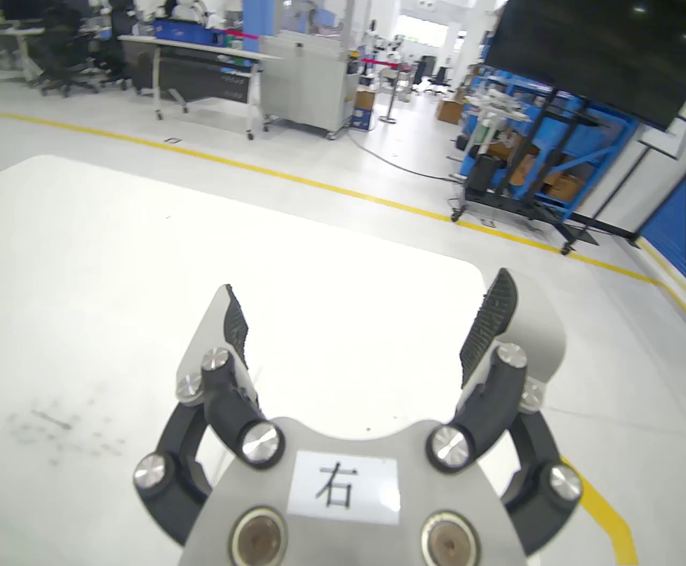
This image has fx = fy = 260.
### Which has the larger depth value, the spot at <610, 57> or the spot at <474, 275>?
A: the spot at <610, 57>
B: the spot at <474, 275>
A

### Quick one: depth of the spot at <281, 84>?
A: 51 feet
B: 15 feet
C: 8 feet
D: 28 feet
C

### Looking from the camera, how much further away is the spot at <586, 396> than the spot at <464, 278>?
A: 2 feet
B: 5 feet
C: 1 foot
A

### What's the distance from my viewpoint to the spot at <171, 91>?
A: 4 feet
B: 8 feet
B

